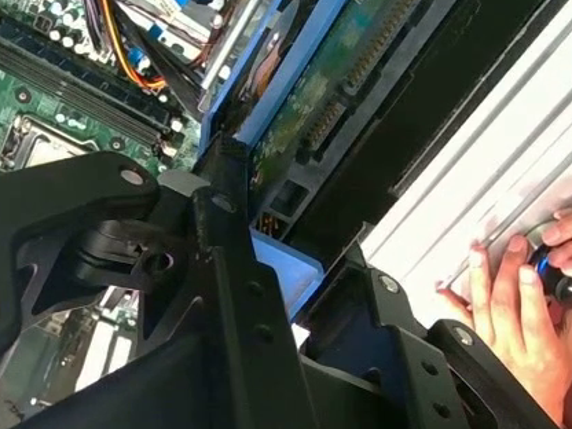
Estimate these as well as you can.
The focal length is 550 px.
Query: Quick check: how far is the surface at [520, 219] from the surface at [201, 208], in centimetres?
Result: 43.2
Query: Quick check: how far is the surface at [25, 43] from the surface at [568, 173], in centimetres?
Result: 43.0
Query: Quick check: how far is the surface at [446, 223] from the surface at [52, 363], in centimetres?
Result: 34.9
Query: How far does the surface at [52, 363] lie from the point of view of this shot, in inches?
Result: 16.5
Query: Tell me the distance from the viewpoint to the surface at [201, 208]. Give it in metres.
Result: 0.112
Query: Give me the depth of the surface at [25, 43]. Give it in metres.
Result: 0.358
